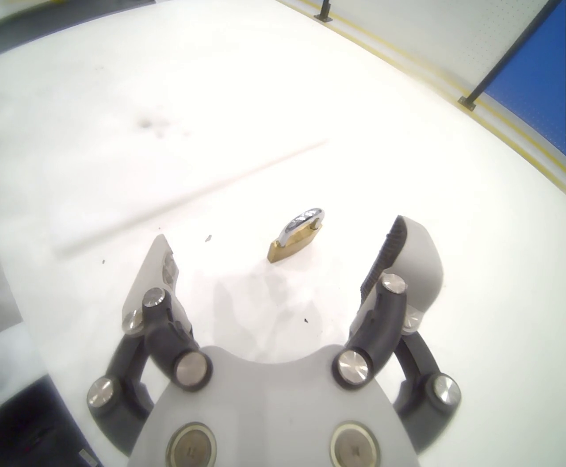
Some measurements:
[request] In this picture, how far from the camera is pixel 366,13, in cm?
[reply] 169.7 centimeters.
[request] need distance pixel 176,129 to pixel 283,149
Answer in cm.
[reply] 12.7 centimeters.
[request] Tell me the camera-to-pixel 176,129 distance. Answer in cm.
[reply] 24.4 centimeters.
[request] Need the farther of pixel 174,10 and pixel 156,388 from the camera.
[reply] Pixel 174,10.
